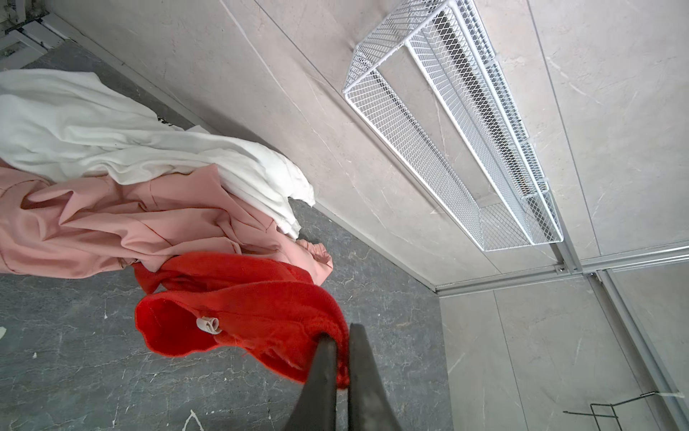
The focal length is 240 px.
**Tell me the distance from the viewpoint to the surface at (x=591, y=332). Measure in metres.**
approximately 0.648 metres

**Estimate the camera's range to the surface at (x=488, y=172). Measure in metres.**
approximately 0.328 metres

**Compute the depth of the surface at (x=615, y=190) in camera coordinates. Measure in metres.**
approximately 0.492 metres

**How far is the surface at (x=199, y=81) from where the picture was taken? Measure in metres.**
approximately 0.410 metres

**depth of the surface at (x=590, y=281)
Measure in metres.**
approximately 0.693 metres

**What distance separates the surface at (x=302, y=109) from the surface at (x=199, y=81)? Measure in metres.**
approximately 0.177 metres

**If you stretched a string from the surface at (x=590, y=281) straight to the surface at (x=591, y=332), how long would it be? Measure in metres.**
approximately 0.131 metres

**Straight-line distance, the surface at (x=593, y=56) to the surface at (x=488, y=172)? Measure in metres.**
approximately 0.196 metres

